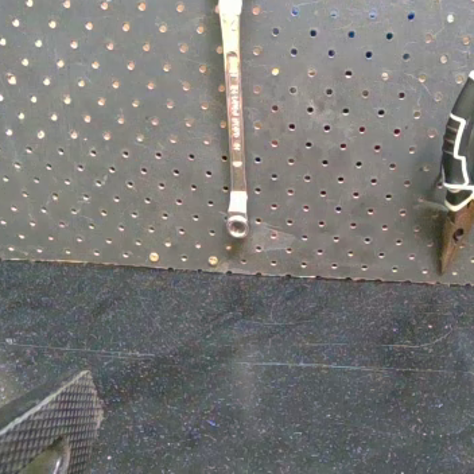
For a straight-on approach to the silver wrench, what lateral and vertical repositioning does the gripper need first?
A) 57 mm to the right and 51 mm down
B) 57 mm to the right and 51 mm up
C) 57 mm to the left and 51 mm down
D) 57 mm to the left and 51 mm up
Answer: D) 57 mm to the left and 51 mm up
Estimate the left/right move needed to align the gripper with the perforated board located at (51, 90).
A) 199 mm to the left
B) 199 mm to the right
Answer: A) 199 mm to the left
In this wrist-cam shot, should you move up or down to point straight at the perforated board?
A) up
B) down
Answer: A) up
how far do I still have to push forward to be even with the perforated board
A) 551 mm
B) 251 mm
Answer: B) 251 mm
Along the approach axis only, how far from the fingertips to the silver wrench?
A) 113 mm
B) 79 mm
C) 234 mm
D) 163 mm
Answer: C) 234 mm
